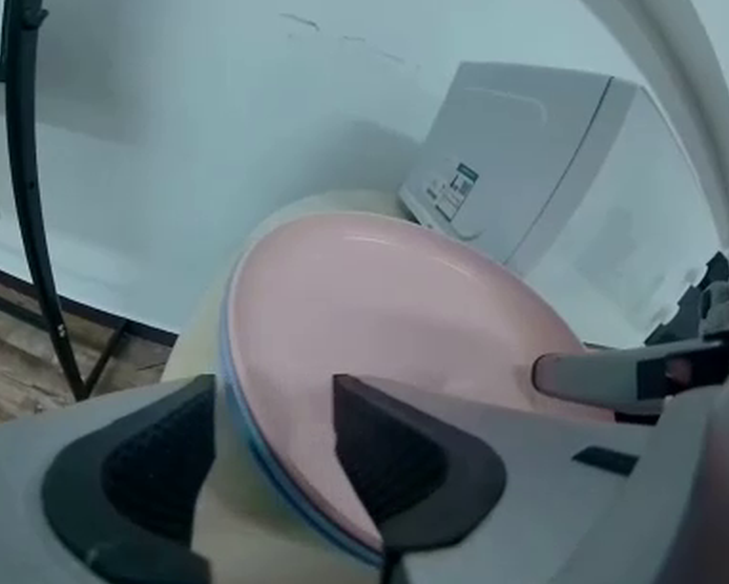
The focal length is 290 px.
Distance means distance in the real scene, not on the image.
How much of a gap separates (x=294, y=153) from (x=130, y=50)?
38.7 cm

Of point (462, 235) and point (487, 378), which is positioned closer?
point (487, 378)

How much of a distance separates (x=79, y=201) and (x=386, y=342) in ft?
2.48

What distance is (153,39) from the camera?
292 millimetres

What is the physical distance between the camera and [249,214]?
1.863 feet

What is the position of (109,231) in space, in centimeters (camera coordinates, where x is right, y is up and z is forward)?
(-60.9, 12.7, 51.0)

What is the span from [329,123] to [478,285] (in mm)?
433

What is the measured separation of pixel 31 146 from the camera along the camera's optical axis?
0.15 metres

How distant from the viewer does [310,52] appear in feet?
1.29

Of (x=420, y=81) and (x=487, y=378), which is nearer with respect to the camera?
(x=487, y=378)

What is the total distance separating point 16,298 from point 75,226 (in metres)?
0.47

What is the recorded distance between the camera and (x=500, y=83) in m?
0.29

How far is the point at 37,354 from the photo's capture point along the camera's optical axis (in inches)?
19.92

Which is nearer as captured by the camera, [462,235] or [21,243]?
[462,235]

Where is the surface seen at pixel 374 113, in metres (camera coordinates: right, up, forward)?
(0.036, 0.333, 0.492)

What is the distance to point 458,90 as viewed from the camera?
36.2 centimetres

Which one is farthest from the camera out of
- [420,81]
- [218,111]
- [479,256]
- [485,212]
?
[420,81]

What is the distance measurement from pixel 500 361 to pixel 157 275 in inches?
29.62

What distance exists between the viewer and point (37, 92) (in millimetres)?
252

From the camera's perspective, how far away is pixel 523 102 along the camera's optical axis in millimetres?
261

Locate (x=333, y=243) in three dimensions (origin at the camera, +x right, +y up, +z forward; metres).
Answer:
(-0.018, 0.029, 0.171)

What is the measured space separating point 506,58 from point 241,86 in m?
0.53

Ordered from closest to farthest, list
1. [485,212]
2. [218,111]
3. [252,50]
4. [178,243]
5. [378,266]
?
[378,266] → [485,212] → [252,50] → [218,111] → [178,243]
